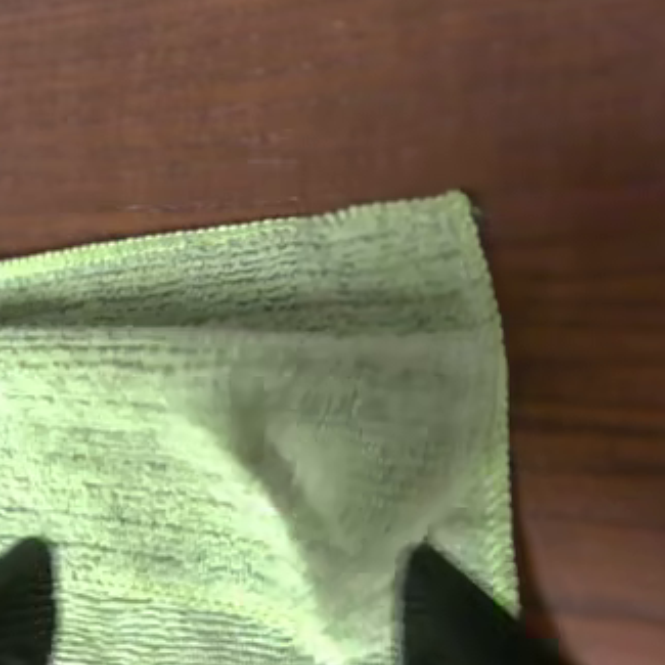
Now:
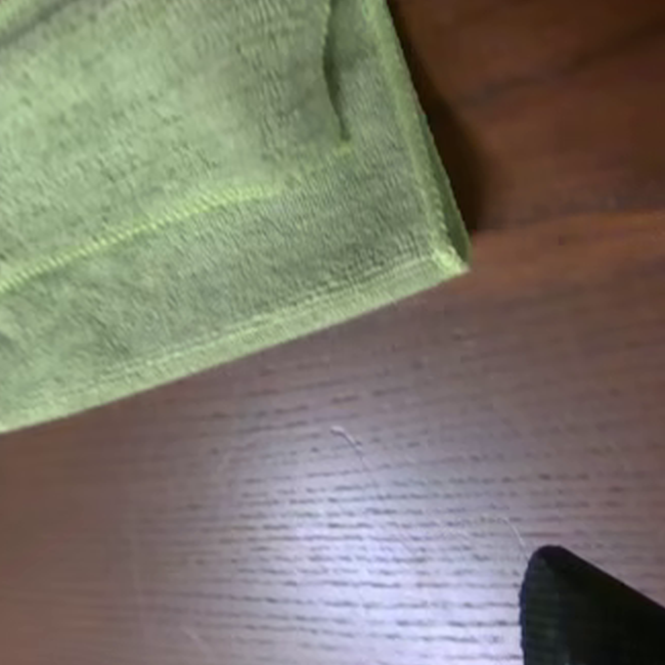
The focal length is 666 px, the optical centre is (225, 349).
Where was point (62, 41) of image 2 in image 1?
[120, 372]
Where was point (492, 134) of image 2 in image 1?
[593, 660]
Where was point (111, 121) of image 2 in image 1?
[146, 467]
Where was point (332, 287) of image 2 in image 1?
out of view
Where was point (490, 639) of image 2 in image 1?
out of view
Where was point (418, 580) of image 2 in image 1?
out of view
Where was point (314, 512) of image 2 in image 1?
out of view
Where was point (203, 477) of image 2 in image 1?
out of view
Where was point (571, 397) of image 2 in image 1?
out of view
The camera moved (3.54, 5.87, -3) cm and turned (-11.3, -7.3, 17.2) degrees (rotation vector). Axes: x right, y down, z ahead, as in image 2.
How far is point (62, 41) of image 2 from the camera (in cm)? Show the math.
Match in image 1: (120, 372)
Lens distortion: small
With the camera's turn undone = (120, 372) rotated by (11.3, 7.3, -17.2) degrees = (196, 259)
Shift in y = 259 - 41 = 218 px
Pixels from centre = 259 - 349 = -90 px
Depth = (focal length * move down - pixels from centre * move ahead) / shift = (666 * 5.87 - (-90) * (-3)) / 218 = (3909.42 - 270) / 218 = 3639.42 / 218 = 16.7 cm
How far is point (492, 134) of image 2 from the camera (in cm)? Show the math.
Match in image 1: (593, 660)
Lens distortion: small
With the camera's turn undone = (593, 660) rotated by (11.3, 7.3, -17.2) degrees = (748, 398)
Shift in y = 398 - 134 = 264 px
Pixels from centre = 398 - 349 = 49 px
Depth = (focal length * move down - pixels from centre * move ahead) / shift = (666 * 5.87 - 49 * (-3)) / 264 = (3909.42 - (-147)) / 264 = 4056.42 / 264 = 15.4 cm
